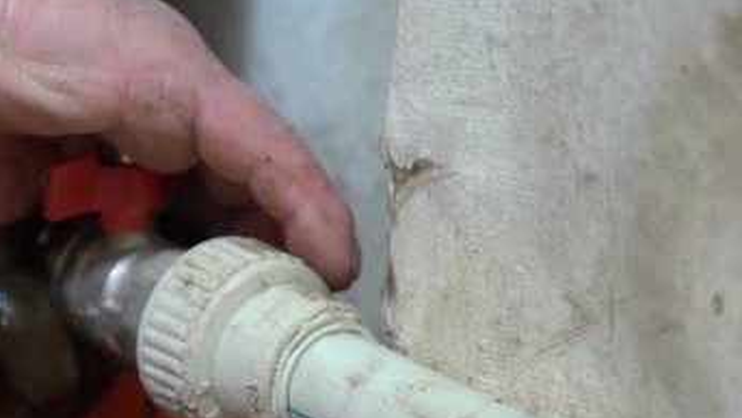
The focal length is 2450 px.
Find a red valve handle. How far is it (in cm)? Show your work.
Position in the image: (102, 193)
Opposite edges: (46, 187), (163, 200)
Size in the image = √((163 - 46)² + (200 - 187)²) = 118 px
True size ≈ 2.9 cm
Depth = focal length · true size / size in the image = 2450 · 2.9 / 118 = 60.2 cm
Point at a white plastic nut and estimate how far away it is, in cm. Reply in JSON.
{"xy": [234, 338], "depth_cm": 53.4}
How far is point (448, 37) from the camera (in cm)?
50.9
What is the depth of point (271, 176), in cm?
58.1
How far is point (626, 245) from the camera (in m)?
0.485
